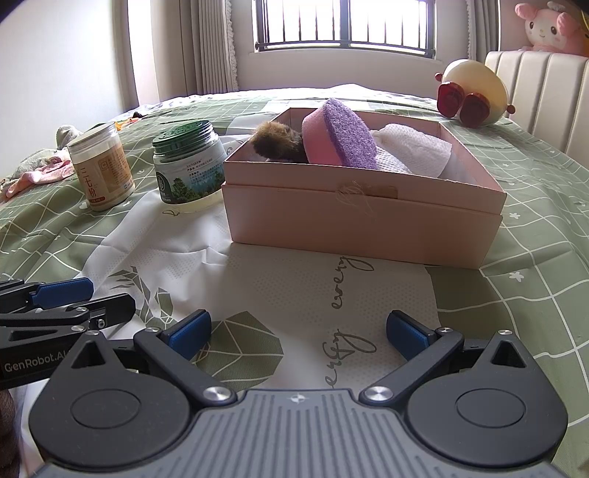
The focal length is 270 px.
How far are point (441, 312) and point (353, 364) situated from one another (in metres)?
0.064

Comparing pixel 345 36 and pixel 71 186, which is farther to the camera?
pixel 345 36

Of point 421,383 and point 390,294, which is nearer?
point 421,383

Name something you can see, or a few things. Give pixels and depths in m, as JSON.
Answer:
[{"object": "pink cardboard box", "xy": [368, 220], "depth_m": 0.173}, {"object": "white cloth", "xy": [412, 146], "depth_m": 0.242}, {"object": "round cream plush", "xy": [470, 88], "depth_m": 0.547}, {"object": "beige powder jar", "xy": [101, 170], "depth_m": 0.259}, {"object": "brown furry ball", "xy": [276, 141], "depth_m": 0.194}, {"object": "green-lidded jar", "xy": [188, 165], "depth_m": 0.234}]

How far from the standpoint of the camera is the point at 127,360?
2.82 inches

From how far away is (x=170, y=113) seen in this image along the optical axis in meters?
0.805

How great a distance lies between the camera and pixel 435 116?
0.628 metres

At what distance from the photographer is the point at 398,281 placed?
0.172 m

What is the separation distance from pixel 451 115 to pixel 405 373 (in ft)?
2.640

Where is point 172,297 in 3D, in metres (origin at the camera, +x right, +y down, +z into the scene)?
(-0.084, 0.032, 0.167)

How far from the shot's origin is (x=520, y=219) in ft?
0.678

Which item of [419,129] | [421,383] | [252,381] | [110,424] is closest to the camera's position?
[110,424]

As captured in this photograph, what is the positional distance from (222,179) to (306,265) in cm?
13.6

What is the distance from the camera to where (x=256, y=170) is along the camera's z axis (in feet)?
0.558

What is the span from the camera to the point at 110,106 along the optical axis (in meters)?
1.246

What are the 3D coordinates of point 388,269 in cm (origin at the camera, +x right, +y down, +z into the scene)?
(6.2, 1.4, 18.1)

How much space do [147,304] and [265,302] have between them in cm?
8.2

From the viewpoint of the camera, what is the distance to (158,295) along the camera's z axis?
0.169 m
